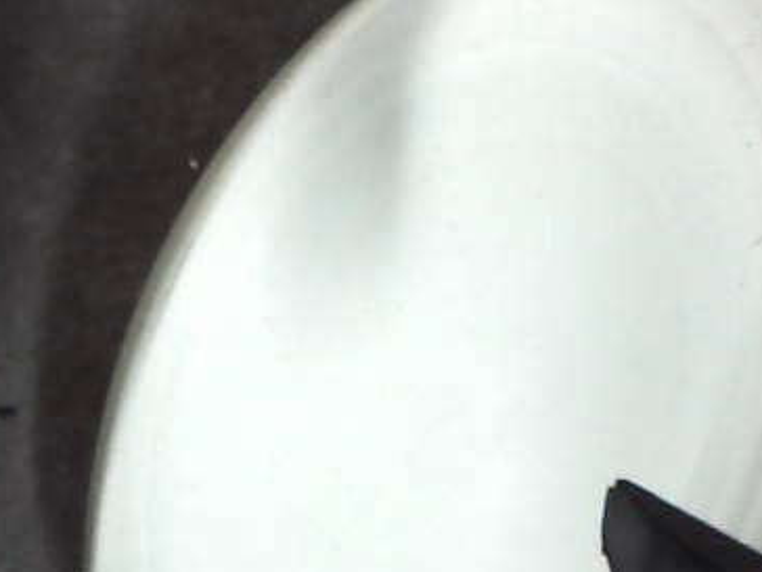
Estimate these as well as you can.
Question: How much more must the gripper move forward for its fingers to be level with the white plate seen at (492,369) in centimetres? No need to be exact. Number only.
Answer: 7

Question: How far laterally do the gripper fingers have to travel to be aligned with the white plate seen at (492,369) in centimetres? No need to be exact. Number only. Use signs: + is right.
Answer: 5

